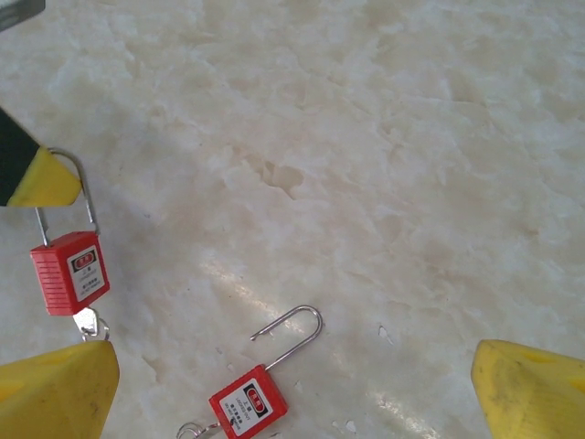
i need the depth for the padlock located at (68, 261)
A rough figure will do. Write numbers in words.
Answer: Nine inches
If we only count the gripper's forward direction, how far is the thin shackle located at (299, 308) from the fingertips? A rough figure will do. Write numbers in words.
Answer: Seven inches
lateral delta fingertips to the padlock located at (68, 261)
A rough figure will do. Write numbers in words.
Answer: Left five inches
